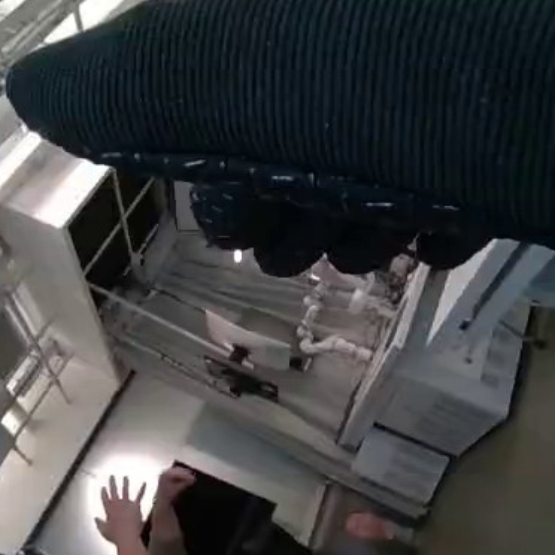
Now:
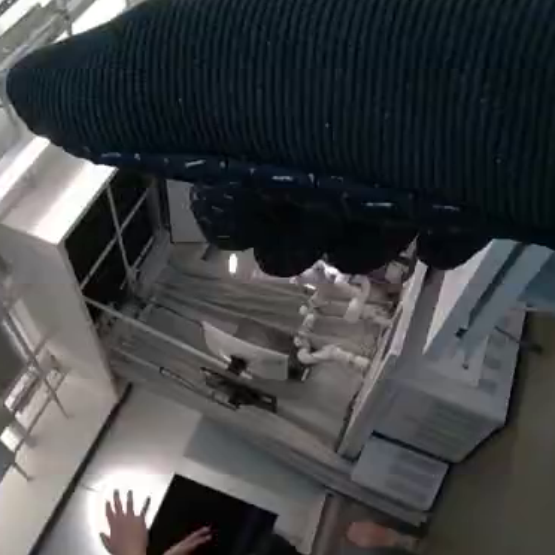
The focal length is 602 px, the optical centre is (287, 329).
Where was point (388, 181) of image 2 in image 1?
on the gripper
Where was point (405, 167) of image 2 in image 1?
on the gripper
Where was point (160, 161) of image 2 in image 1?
on the gripper
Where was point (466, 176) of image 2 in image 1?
on the gripper
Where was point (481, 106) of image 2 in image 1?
on the gripper
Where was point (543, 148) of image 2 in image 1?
on the gripper
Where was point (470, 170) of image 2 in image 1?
on the gripper
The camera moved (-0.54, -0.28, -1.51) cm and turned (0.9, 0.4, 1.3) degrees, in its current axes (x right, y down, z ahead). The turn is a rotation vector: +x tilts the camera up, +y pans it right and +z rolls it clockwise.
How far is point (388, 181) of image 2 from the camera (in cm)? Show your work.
Same point in image 1: it moves with the camera, so can't triangulate
Depth by eye: about 7.5 cm
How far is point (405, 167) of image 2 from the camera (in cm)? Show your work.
Same point in image 1: it moves with the camera, so can't triangulate
Depth by eye: about 7.3 cm
